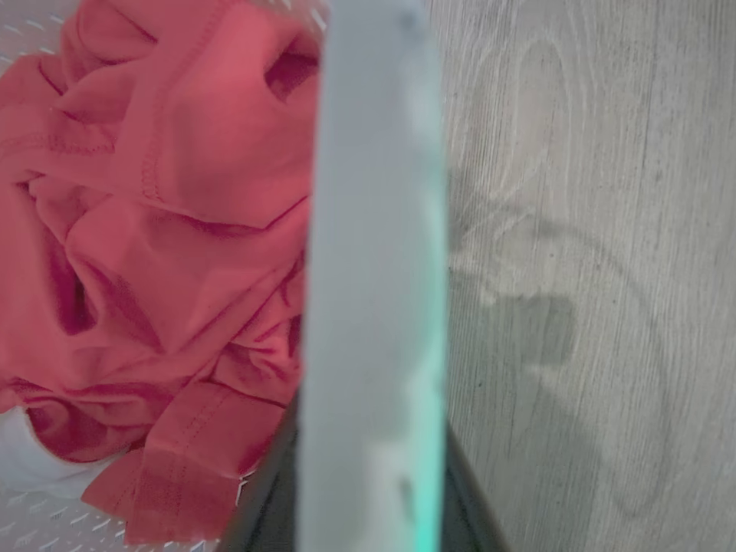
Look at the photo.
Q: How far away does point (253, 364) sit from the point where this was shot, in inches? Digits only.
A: 7.2
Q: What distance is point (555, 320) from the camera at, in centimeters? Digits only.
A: 26.7
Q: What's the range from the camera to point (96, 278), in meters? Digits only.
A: 0.155
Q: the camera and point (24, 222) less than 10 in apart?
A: Yes
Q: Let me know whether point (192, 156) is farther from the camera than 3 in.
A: Yes
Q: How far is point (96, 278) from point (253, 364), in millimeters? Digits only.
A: 77
